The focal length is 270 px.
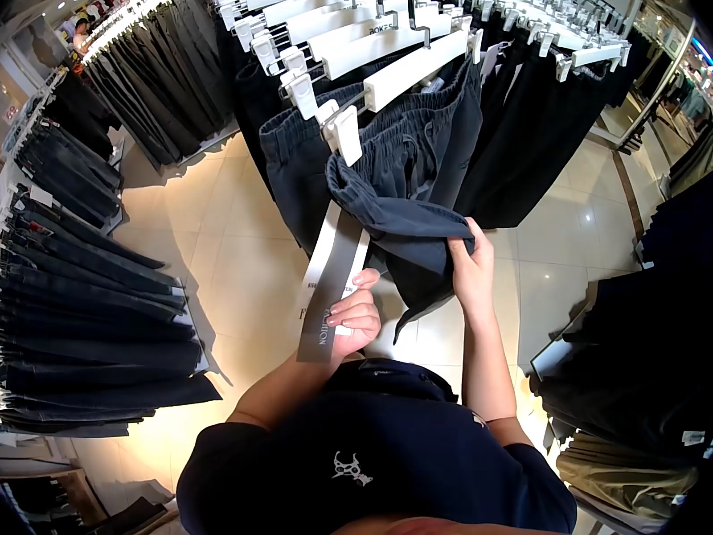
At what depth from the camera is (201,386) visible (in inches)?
44.17

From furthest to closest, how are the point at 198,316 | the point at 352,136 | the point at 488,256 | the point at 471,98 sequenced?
1. the point at 198,316
2. the point at 471,98
3. the point at 488,256
4. the point at 352,136

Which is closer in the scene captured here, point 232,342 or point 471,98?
point 471,98

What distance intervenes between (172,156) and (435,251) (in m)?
1.938

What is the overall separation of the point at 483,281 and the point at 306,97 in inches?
11.14

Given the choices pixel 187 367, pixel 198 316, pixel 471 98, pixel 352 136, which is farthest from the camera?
pixel 198 316

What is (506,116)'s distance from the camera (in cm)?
45.5

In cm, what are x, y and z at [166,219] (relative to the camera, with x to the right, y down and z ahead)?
(-139.8, -33.3, 163.7)

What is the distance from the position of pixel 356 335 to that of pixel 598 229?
2.000 meters

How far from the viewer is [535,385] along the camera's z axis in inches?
45.02

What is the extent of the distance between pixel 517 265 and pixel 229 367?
170.5 centimetres

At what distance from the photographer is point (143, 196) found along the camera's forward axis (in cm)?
169.3

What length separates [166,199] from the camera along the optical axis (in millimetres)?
1680

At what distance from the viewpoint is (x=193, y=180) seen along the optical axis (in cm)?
167.4

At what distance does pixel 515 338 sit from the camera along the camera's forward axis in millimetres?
1279

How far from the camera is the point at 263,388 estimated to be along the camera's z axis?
13.47 inches

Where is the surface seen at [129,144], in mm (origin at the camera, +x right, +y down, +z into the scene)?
(-2264, -1198, 1809)

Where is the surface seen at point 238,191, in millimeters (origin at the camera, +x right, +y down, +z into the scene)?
(-746, -473, 1567)

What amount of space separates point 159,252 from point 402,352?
1.722 m

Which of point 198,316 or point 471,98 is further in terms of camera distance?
point 198,316

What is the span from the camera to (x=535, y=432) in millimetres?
1140

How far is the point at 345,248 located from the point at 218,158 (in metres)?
1.843
